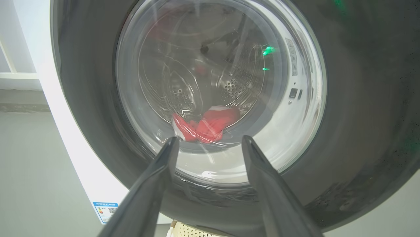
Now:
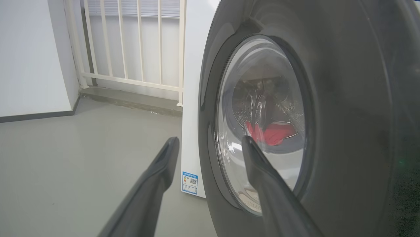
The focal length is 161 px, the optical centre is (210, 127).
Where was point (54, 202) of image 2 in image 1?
out of view
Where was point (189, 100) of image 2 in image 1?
[56, 97]
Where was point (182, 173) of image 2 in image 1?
[93, 204]
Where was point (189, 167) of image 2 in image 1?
[101, 196]
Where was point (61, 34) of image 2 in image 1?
out of view
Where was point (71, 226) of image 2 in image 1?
out of view
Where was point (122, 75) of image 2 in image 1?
[8, 69]
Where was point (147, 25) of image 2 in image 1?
out of view
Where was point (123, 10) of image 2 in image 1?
out of view
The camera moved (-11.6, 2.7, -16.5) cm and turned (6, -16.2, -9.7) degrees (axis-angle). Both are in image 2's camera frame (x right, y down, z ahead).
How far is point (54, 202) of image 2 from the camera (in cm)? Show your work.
Match in image 1: out of view, so can't triangulate
Depth by eye ~ 61.6 cm
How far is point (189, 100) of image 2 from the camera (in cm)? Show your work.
Match in image 1: (56, 97)
Lens distortion: too large to triangulate
Depth by eye ~ 52.1 cm
